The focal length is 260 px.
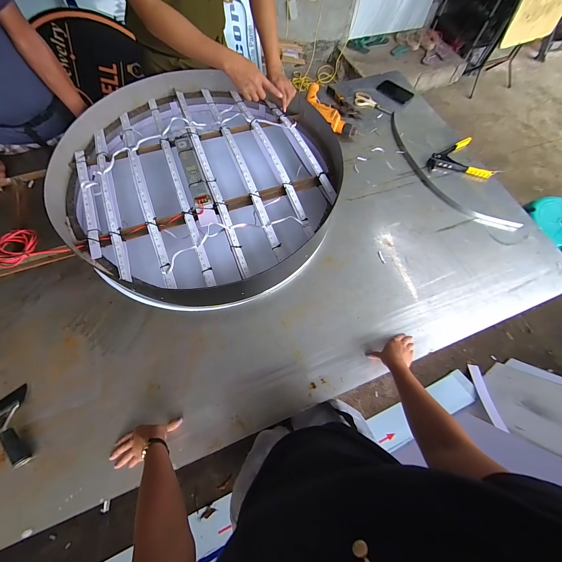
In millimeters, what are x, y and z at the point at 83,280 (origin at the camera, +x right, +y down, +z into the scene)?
(-609, -3, 798)

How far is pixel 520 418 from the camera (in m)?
1.232

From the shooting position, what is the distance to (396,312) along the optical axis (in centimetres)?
80.5

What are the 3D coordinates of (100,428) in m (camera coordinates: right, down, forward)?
(-0.444, 0.364, 0.638)

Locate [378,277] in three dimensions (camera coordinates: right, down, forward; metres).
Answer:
(0.313, -0.012, 0.831)

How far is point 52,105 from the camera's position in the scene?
917mm

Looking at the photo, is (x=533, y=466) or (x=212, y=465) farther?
(x=212, y=465)

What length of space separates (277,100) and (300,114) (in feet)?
0.343

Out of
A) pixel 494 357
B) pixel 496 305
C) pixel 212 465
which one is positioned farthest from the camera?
pixel 494 357

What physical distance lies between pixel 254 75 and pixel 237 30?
1.249m

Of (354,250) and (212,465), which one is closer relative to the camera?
(354,250)

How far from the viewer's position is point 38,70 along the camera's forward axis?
0.832 m

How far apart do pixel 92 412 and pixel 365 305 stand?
31.36 inches

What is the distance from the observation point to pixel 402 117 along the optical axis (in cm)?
124.1

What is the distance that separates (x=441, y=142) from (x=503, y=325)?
3.750 ft

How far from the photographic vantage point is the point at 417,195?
100.7 centimetres

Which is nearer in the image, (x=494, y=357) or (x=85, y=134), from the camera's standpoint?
(x=85, y=134)

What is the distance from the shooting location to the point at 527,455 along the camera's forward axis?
101.2 cm

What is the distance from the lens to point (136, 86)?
39.03 inches

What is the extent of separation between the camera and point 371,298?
2.661ft

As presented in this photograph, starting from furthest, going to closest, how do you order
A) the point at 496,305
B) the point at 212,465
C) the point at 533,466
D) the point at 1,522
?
the point at 212,465, the point at 533,466, the point at 496,305, the point at 1,522

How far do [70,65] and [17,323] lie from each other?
1500mm

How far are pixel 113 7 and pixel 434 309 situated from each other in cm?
215.7
